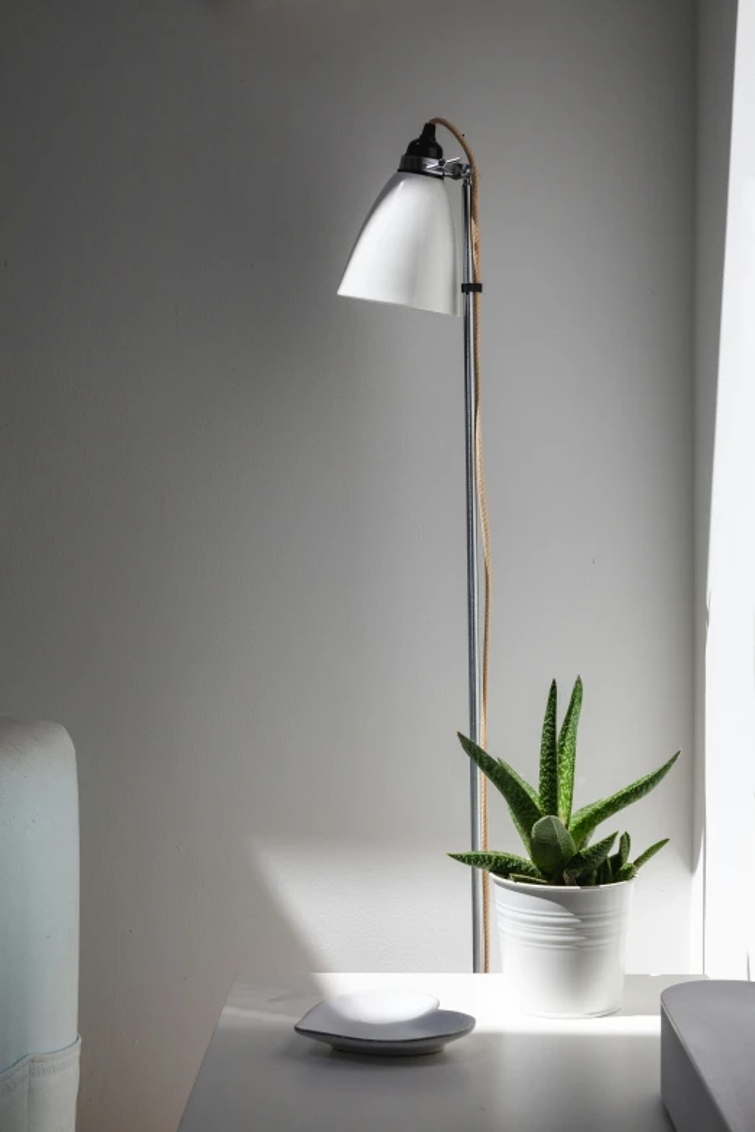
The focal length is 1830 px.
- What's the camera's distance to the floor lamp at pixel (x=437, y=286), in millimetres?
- Roughly 1810 mm from the viewpoint.
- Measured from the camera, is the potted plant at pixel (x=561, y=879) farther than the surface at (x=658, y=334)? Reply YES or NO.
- NO.
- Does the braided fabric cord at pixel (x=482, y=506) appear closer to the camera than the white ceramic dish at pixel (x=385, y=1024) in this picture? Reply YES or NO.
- NO.
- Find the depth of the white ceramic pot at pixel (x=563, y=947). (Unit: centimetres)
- Somewhere near 154 cm.
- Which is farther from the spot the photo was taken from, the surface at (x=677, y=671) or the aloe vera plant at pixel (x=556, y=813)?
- It's the surface at (x=677, y=671).
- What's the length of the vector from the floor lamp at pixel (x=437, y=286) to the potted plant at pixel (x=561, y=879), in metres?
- Looks like 0.60 m.
